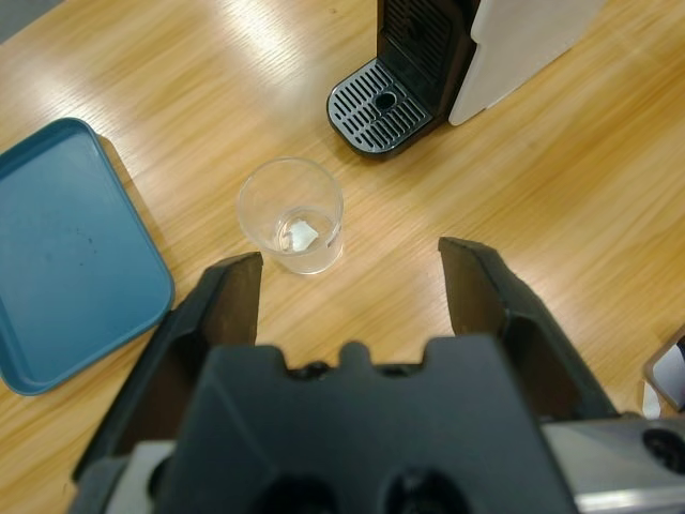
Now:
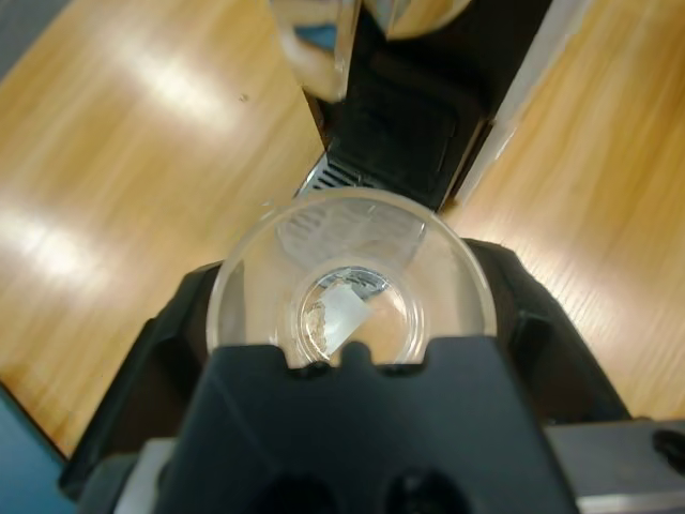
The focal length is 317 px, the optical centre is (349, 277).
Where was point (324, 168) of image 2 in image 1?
[372, 67]
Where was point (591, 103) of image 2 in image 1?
[566, 96]
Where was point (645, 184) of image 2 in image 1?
[580, 159]
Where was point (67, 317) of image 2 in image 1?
[160, 111]
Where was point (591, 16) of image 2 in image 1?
[592, 42]
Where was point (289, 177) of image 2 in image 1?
[345, 73]
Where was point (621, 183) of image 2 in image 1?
[563, 153]
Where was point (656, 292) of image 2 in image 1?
[557, 226]
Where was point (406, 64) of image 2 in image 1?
out of view
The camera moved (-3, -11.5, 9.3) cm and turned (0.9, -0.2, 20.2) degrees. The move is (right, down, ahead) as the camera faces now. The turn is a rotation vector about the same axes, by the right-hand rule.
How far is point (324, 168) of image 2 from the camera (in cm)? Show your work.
Same point in image 1: (372, 67)
Lens distortion: small
With the camera's turn undone = (372, 67) rotated by (-0.9, 0.2, -20.2) degrees = (301, 79)
Parallax in y = 79 − 168 = -89 px
Pixels from centre = 79 − 277 = -198 px
Depth = (focal length × move down − pixels from centre × move ahead) / parallax = (317 × (-11.5) − (-198) × 9.3) / (-89) = (-3645.5 − (-1841.4)) / (-89) = -1804.1 / (-89) = 20.3 cm
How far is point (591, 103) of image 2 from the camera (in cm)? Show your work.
Same point in image 1: (566, 96)
Lens distortion: small
With the camera's turn undone = (566, 96) rotated by (-0.9, 0.2, -20.2) degrees = (491, 39)
Parallax in x = 491 − 591 = -100 px
Pixels from centre = 491 − 349 = 142 px
Depth = (focal length × move right − pixels from centre × move ahead) / parallax = (317 × (-3) − 142 × 9.3) / (-100) = (-951 − 1320.6) / (-100) = -2271.6 / (-100) = 22.7 cm
